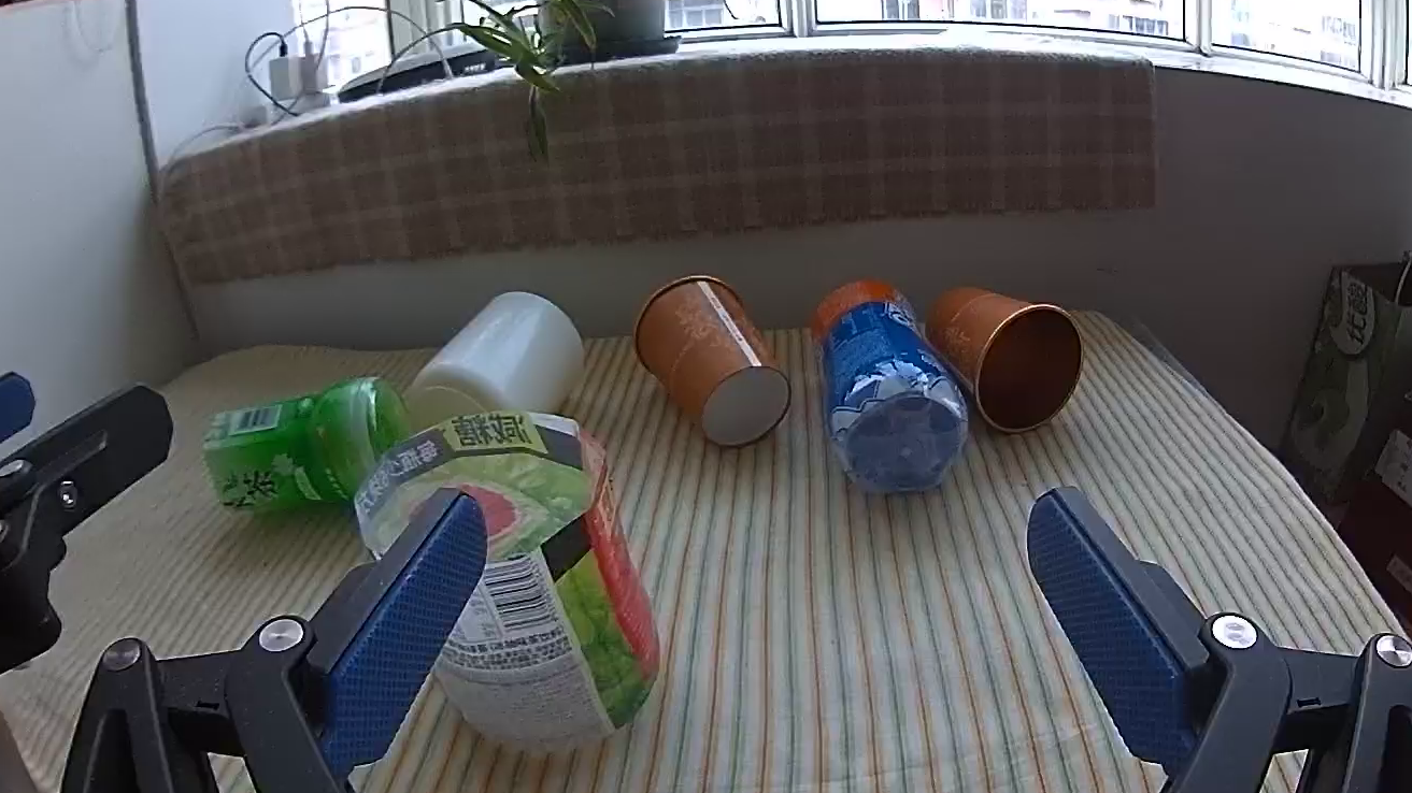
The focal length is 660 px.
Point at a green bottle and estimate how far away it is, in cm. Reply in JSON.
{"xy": [288, 453], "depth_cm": 27.3}
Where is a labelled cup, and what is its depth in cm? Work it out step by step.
Pixel: (695, 337)
Endpoints: (657, 290), (772, 427)
Size in the image = √((772 - 657)² + (427 - 290)²) = 179 px
Real size ≈ 10.4 cm
Depth = focal length × real size / size in the image = 660 × 10.4 / 179 = 38.3 cm
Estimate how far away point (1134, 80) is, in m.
0.453
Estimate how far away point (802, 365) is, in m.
0.434
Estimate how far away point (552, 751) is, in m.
0.183
